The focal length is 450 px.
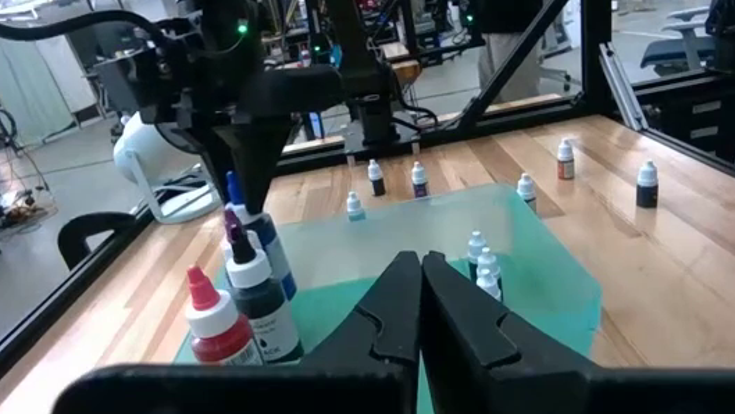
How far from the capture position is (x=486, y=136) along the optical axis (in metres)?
0.757

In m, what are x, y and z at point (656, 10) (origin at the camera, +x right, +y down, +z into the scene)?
(2.236, -1.521, 3.335)

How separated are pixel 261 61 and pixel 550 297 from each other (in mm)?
267

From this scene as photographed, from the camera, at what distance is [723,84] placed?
0.749 m

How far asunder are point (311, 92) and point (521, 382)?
10.70 inches

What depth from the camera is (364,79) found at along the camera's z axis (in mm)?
692

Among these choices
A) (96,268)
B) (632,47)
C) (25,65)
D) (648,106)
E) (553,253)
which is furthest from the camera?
(25,65)

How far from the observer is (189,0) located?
11.86 inches

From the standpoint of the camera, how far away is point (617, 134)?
2.122ft

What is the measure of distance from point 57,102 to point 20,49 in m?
0.496

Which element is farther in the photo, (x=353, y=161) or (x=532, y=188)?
(x=353, y=161)

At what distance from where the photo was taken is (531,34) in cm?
73.4

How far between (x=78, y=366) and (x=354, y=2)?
0.534 meters

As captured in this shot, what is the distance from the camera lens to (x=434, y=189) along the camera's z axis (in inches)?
23.81

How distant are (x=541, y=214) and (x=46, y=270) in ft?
9.249

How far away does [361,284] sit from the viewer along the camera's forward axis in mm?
427

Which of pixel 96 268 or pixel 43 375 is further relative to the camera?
pixel 96 268

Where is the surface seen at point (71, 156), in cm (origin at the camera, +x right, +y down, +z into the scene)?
(-295.3, -50.9, 456.5)

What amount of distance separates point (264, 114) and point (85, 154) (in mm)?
5038

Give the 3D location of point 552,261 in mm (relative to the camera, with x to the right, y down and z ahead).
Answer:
(129, 38, 308)

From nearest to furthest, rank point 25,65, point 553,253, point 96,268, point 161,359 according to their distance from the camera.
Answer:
point 553,253 → point 161,359 → point 96,268 → point 25,65

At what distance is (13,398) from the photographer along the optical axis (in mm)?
390

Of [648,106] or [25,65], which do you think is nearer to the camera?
[648,106]
